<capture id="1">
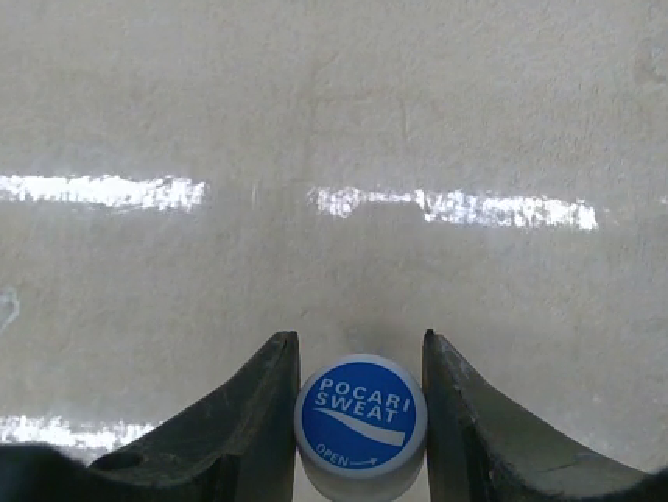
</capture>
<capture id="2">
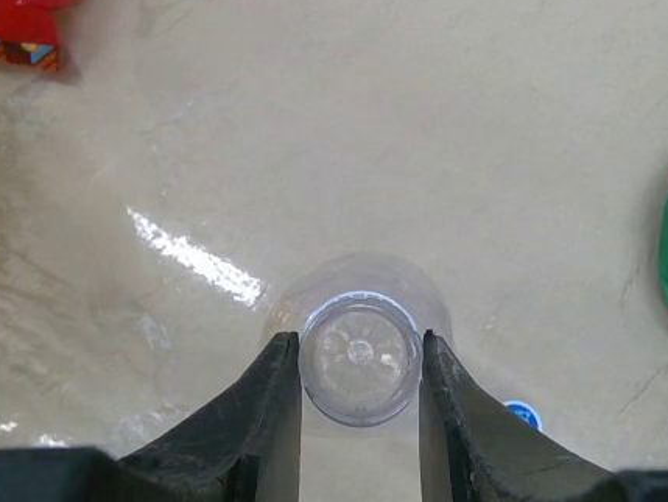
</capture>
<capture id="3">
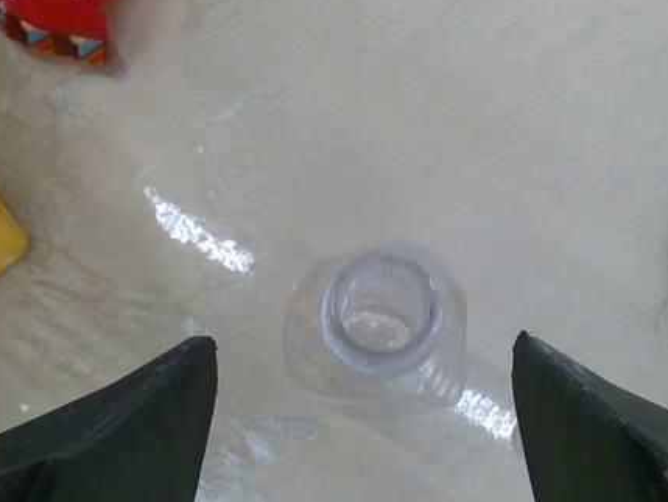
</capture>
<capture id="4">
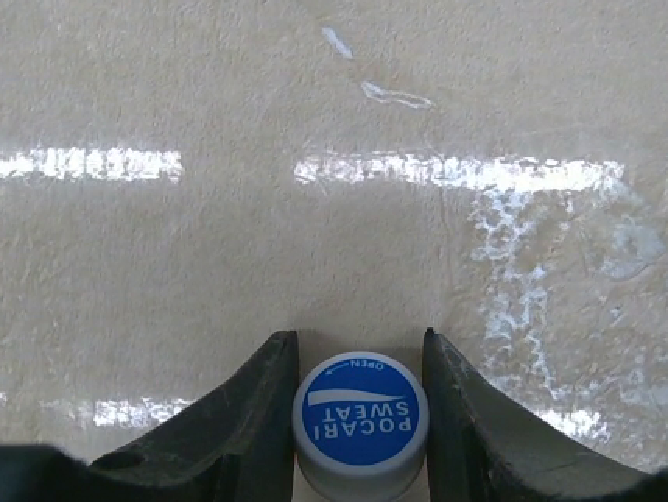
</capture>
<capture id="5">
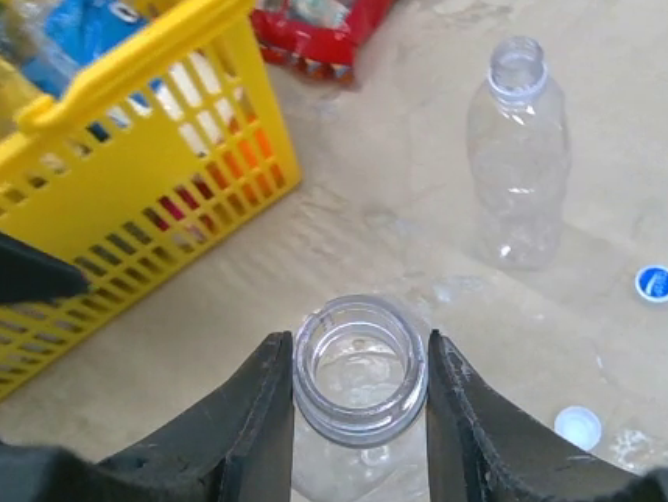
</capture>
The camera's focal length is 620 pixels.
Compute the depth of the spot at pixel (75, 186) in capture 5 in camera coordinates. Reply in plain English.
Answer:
The spot at pixel (75, 186) in capture 5 sits about 16.1 inches away.
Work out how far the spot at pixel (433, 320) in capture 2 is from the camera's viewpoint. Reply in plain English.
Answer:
13.4 inches from the camera.
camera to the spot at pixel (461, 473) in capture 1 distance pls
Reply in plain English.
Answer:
Approximately 3.5 inches.
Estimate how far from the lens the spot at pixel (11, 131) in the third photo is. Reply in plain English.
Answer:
Roughly 14.7 inches.
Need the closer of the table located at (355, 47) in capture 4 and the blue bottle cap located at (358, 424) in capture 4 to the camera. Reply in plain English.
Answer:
The blue bottle cap, it seems.
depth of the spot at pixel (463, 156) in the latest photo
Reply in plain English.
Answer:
The spot at pixel (463, 156) in the latest photo sits about 21.4 inches away.
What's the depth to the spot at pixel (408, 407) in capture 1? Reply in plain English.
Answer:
I'd estimate 5.1 inches.
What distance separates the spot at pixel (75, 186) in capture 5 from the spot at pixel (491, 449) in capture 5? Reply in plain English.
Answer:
That's roughly 15.2 inches.
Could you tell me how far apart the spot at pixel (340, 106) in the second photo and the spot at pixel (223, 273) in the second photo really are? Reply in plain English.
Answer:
Straight line: 4.8 inches.
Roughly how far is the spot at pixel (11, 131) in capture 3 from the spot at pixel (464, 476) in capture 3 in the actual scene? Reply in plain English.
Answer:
Roughly 13.0 inches in a straight line.
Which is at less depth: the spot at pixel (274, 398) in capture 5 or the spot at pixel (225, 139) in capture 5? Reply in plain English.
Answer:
The spot at pixel (274, 398) in capture 5.
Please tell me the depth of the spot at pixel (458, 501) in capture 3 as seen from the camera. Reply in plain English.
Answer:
I'd say 13.0 inches.
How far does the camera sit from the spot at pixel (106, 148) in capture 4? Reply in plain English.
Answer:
I'd say 6.0 inches.
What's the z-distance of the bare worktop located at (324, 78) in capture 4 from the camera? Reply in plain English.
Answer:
About 5.9 inches.
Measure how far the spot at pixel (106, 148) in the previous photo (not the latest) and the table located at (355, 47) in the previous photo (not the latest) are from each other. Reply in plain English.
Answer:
2.6 inches or so.
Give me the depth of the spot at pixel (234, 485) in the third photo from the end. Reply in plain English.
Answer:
Roughly 13.2 inches from the viewpoint.
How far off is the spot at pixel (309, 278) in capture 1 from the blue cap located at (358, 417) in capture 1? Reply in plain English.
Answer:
They're about 2.5 inches apart.
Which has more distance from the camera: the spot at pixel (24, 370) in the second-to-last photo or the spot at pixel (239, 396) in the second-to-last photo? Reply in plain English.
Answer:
Probably the spot at pixel (24, 370) in the second-to-last photo.
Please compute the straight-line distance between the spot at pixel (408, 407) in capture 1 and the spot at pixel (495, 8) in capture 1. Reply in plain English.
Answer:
About 4.7 inches apart.
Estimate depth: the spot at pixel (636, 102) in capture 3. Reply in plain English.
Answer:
About 14.5 inches from the camera.
